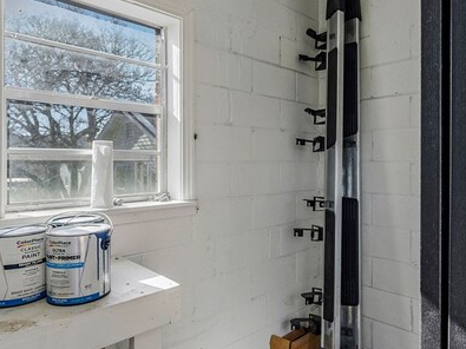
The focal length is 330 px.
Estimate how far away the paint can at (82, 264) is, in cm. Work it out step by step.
Opposite edges: (78, 224), (78, 305)
Actual size ≈ 23.7 cm
Apparent size = 305 − 224 = 81 px
Depth = focal length × actual size ÷ apparent size = 330 × 23.7 ÷ 81 = 96.6 cm
